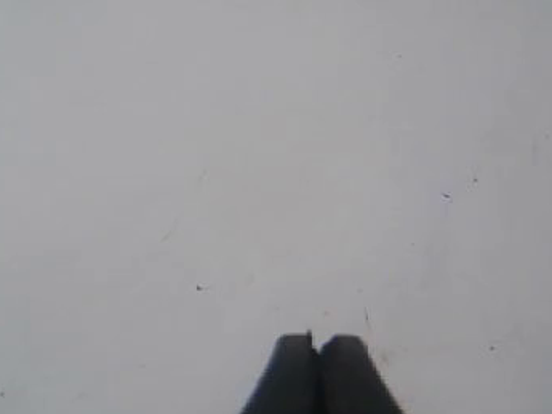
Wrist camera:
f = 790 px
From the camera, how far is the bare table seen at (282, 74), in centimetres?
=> 39.8 cm.
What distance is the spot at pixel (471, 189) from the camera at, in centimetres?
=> 32.1 cm.
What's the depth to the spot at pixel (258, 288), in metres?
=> 0.300 m.
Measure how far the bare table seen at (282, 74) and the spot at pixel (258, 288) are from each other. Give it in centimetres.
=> 13.9 cm.
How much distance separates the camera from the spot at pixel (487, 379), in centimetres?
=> 25.8 cm.
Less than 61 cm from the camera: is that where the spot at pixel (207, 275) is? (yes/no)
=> Yes.
